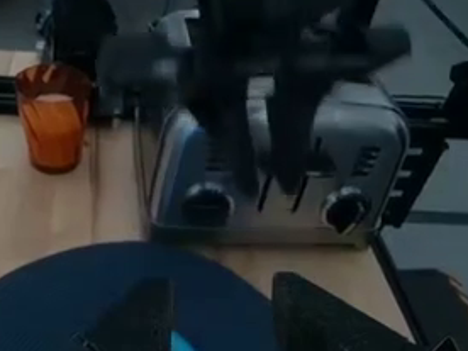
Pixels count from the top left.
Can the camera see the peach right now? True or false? false
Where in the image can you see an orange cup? (51, 117)
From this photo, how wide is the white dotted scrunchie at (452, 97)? This photo doesn't show any white dotted scrunchie.
